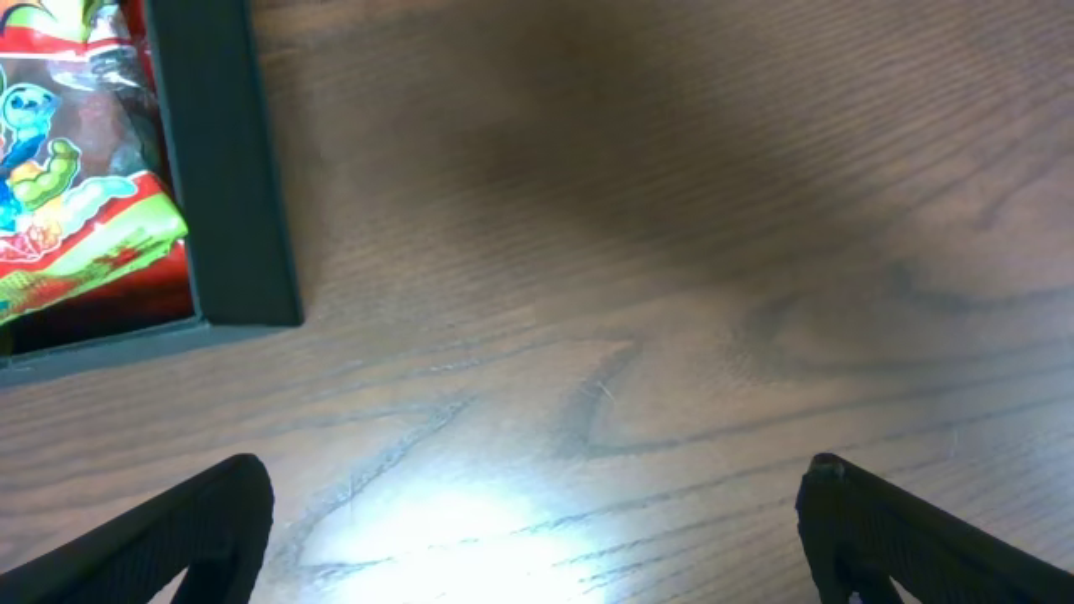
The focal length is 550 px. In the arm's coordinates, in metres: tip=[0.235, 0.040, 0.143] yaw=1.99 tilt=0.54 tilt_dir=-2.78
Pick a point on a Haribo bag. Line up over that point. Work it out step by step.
Haribo bag: pixel (91, 220)
Where the gripper would land: (521, 411)
Error right in the picture ≈ -0.133 m
Error up in the picture ≈ 0.066 m
Picture right, in the arm's axes = (cos(yaw), sin(yaw)) = (cos(1.99), sin(1.99)) = (-0.407, 0.913)
Picture up, in the arm's axes = (-sin(yaw), cos(yaw)) = (-0.913, -0.407)
Move = error right × picture right + error up × picture up = -0.133 × (-0.407, 0.913) + 0.066 × (-0.913, -0.407) = (-0.006, -0.148) m
Goal = tip + move = (0.235, 0.040) + (-0.006, -0.148) = (0.229, -0.108) m
Length of the move = √((-0.006)² + (-0.148)²) = 0.148 m
Lined up to begin with (within 0.02 m)? 0.148 ≥ 0.02, so no
